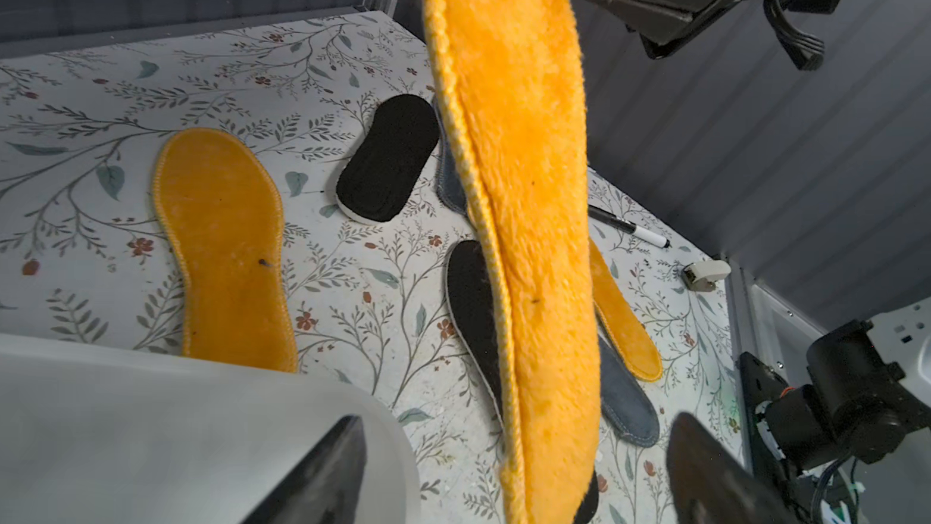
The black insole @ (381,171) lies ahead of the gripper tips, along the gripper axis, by 0.32 m.
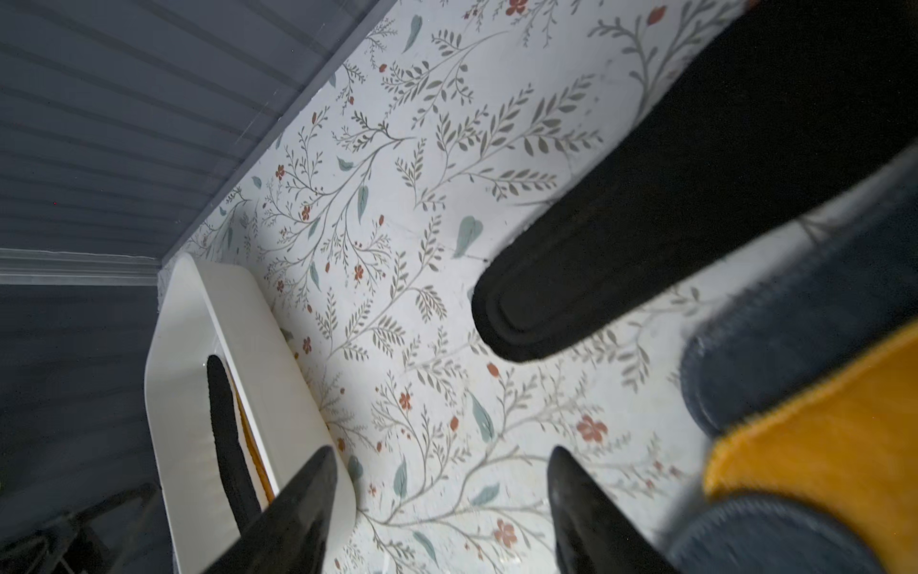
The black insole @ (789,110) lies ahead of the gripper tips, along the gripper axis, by 0.08 m.
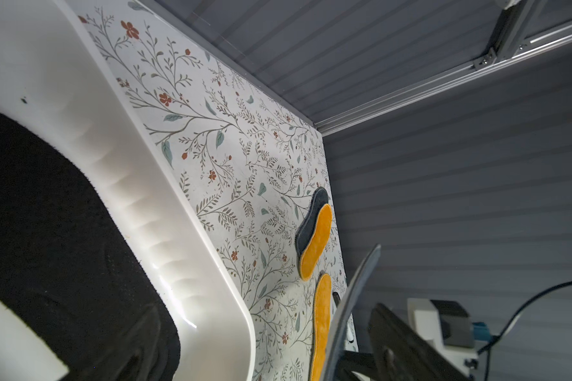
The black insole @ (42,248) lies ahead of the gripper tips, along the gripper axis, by 0.05 m.
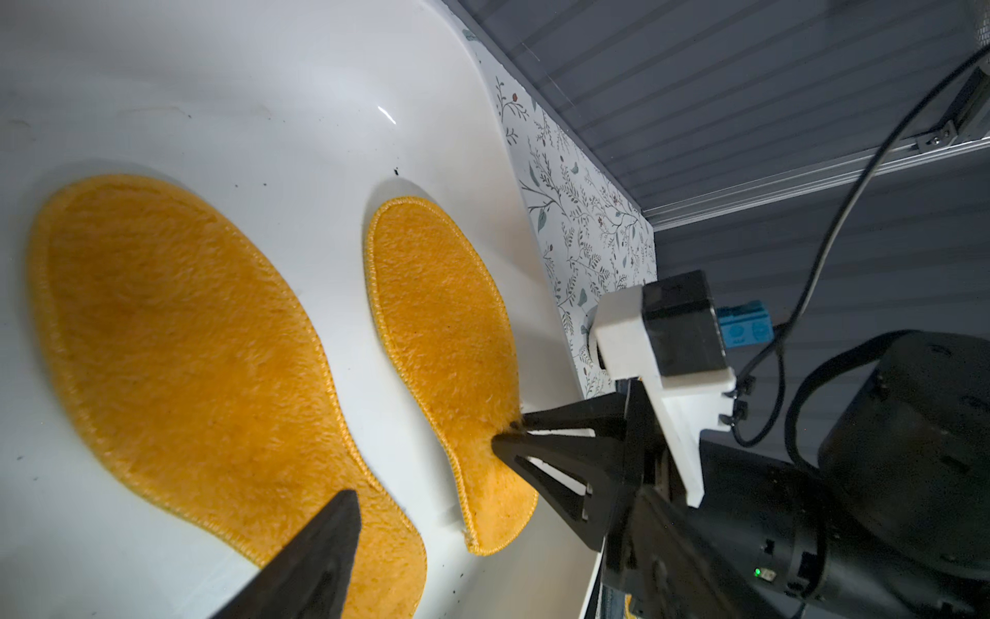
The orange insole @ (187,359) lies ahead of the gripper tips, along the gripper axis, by 0.05 m.
